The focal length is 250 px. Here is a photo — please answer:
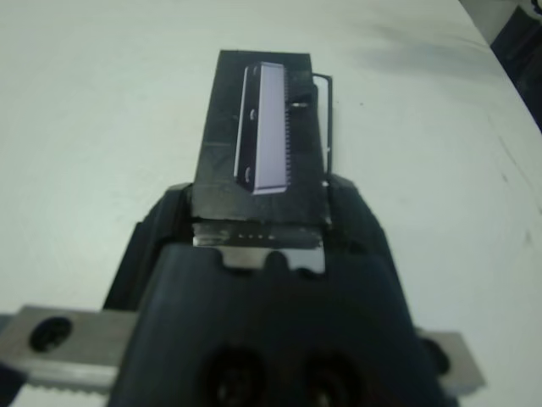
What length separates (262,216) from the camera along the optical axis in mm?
94

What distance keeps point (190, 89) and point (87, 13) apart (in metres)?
0.16

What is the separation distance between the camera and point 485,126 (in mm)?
212

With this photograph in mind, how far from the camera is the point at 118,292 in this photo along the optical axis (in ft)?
0.20

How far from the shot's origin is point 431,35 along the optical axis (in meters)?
0.30

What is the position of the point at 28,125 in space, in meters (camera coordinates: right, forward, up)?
(-0.147, 0.159, 0.051)

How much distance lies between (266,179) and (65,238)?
103mm

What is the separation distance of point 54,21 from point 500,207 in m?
0.40

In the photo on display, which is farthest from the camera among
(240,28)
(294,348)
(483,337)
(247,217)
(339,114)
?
(240,28)

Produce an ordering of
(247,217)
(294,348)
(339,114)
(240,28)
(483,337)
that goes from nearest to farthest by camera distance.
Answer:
(294,348), (247,217), (483,337), (339,114), (240,28)

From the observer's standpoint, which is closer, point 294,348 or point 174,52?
point 294,348

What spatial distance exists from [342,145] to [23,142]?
20.8cm

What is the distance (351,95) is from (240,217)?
17.9cm

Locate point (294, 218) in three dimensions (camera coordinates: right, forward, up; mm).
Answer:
(14, 94, -5)

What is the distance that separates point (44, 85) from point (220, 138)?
0.536 ft

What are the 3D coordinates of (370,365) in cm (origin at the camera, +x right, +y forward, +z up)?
(1.9, 4.1, -2.6)

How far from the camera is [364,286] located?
5.3 centimetres

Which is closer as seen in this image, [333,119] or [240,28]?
[333,119]

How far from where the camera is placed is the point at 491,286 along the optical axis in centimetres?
13.4

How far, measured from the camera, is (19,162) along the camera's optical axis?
0.471ft

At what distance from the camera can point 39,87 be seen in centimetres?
17.8

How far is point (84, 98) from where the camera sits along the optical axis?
0.581ft

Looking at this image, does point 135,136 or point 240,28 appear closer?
point 135,136
